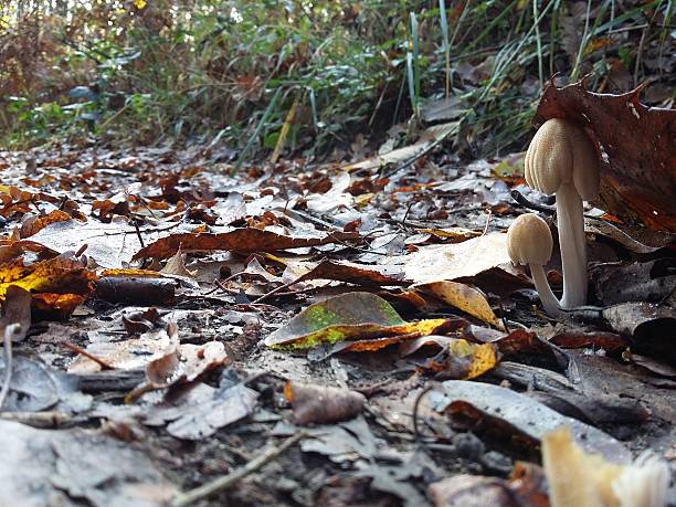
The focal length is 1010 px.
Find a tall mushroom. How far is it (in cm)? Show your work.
Position in the image: (571, 187)
Edge pixels: (558, 118), (578, 304)
Size in pixels = sqrt((578 - 558)^2 + (304 - 118)^2) = 187 px
Real size ≈ 6.7 cm
Depth = focal length * real size / size in pixels = 1010 * 6.7 / 187 = 36.2 cm
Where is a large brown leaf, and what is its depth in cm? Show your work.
Position in the image: (235, 243)
Edge pixels: (134, 256), (357, 236)
Size in pixels = sqrt((357 - 134)^2 + (256 - 236)^2) = 224 px
Real size ≈ 9.9 cm
Depth = focal length * real size / size in pixels = 1010 * 9.9 / 224 = 44.6 cm
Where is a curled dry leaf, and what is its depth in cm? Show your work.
Position in the image: (625, 159)
Edge pixels: (574, 83), (675, 231)
Size in pixels = sqrt((675 - 574)^2 + (231 - 83)^2) = 179 px
Real size ≈ 6.4 cm
Depth = focal length * real size / size in pixels = 1010 * 6.4 / 179 = 36.1 cm
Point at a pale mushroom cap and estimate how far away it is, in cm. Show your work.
Position in the image: (562, 159)
Edge pixels: (536, 133), (598, 193)
Size in pixels = sqrt((598 - 536)^2 + (193 - 133)^2) = 86 px
Real size ≈ 3.1 cm
Depth = focal length * real size / size in pixels = 1010 * 3.1 / 86 = 36.4 cm
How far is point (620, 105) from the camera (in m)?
0.35
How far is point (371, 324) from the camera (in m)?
0.33
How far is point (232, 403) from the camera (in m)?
0.28
